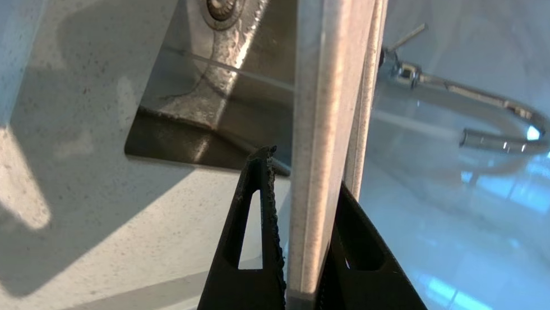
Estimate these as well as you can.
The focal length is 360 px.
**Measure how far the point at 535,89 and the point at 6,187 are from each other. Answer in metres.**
0.720

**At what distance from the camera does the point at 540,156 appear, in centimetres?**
59.6

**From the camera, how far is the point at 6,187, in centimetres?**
24.2

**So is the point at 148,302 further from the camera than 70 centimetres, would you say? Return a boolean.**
False

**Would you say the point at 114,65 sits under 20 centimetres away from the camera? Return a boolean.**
False

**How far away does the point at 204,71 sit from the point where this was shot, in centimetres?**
66.8

